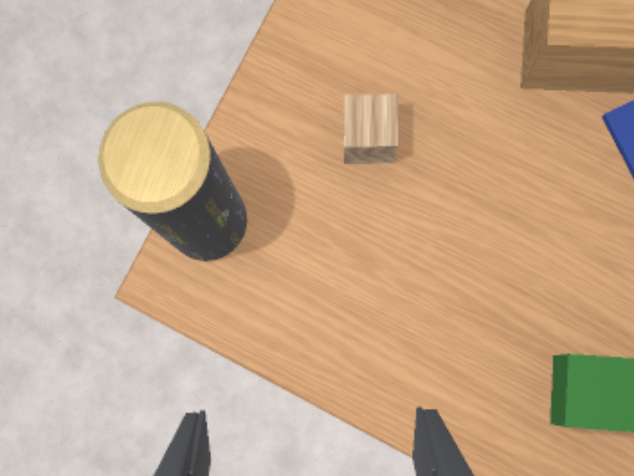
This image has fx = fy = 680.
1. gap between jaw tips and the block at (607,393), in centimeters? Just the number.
28.0
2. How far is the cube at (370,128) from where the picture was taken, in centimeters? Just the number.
41.0
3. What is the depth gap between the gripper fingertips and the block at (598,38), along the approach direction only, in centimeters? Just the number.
27.3
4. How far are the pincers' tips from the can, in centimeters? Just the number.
17.6
